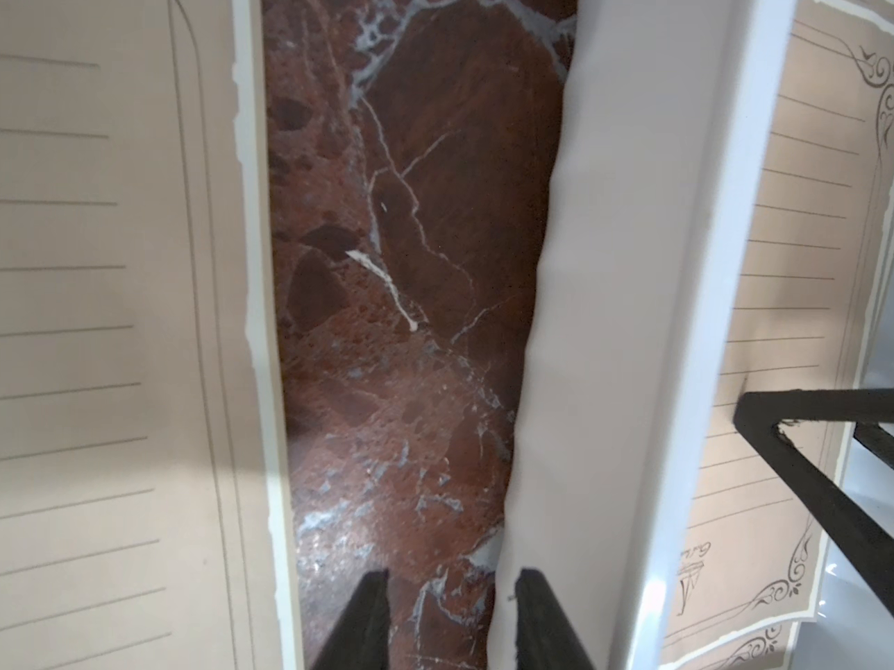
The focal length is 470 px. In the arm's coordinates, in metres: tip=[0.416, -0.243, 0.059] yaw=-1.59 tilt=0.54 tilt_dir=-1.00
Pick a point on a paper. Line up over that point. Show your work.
Paper: at (41, 588)
Where the gripper would land: (385, 492)
Error right in the image ≈ -0.077 m
Error up in the image ≈ -0.003 m
Image right, in the arm's axes = (cos(yaw), sin(yaw)) = (cos(-1.59), sin(-1.59)) = (-0.019, -1.000)
Image up, in the arm's axes = (-sin(yaw), cos(yaw)) = (1.000, -0.019)
Move = error right · image right + error up · image up = -0.077 · (-0.019, -1.000) + (-0.003) · (1.000, -0.019) = (-0.002, 0.077) m
Target = tip + move = (0.416, -0.243) + (-0.002, 0.077) = (0.414, -0.166) m
Length of the move = √((-0.002)² + 0.077²) = 0.077 m
Lined up to begin with (within 0.02 m)? 0.077 ≥ 0.02, so no
